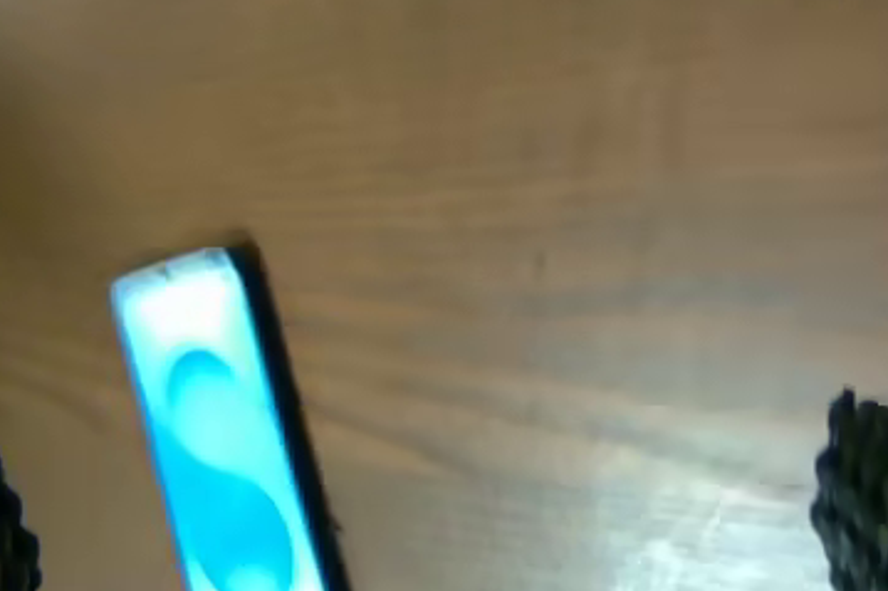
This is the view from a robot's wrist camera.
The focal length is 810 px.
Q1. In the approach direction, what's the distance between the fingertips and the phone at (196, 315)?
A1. 17.8 cm.

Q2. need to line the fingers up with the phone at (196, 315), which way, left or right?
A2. Left.

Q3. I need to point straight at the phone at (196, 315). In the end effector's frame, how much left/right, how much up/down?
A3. Left 7.3 cm, down 8.4 cm.

